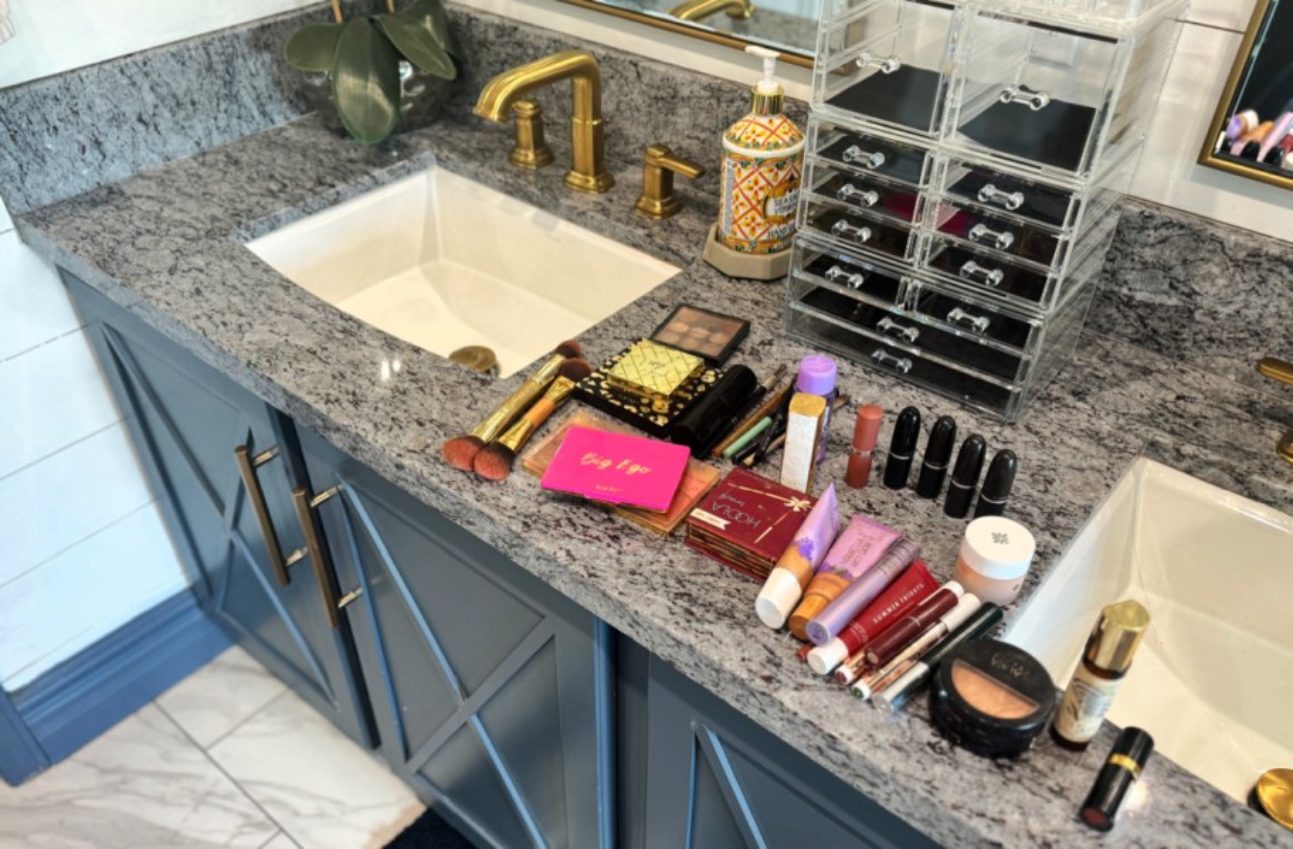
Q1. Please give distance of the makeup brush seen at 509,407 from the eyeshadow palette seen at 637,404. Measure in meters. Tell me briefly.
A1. Estimated: 0.11 m.

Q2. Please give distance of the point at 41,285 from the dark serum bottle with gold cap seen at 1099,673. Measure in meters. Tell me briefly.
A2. Estimated: 1.23 m.

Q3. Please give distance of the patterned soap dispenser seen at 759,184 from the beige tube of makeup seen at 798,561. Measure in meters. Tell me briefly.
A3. Estimated: 0.46 m.

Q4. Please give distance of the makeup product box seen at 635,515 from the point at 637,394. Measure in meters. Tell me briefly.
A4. Estimated: 0.14 m.

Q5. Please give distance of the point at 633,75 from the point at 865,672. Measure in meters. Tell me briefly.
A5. Estimated: 0.84 m.

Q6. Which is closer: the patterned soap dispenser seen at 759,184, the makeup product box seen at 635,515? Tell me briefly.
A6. It's the makeup product box.

